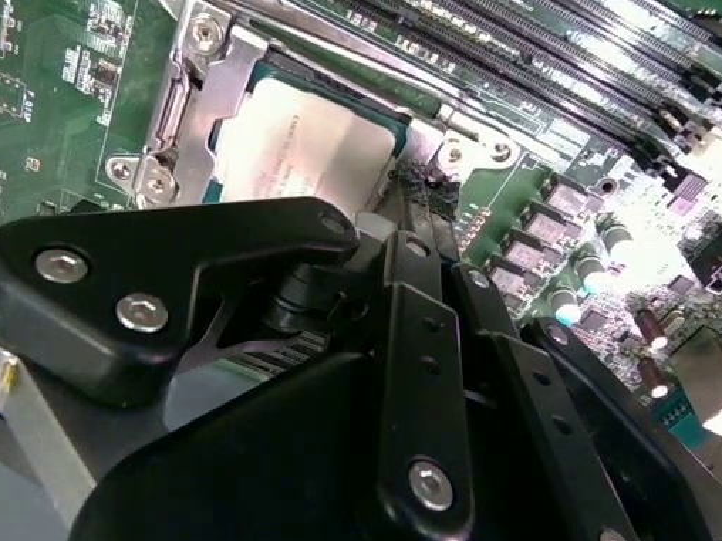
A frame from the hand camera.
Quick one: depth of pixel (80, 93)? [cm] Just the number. 15.3
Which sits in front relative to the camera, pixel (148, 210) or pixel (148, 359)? pixel (148, 359)
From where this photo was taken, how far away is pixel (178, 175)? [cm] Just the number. 15.7
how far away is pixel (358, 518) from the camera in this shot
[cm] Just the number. 6.4
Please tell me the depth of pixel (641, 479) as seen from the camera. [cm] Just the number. 9.5
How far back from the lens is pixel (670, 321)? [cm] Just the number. 17.6
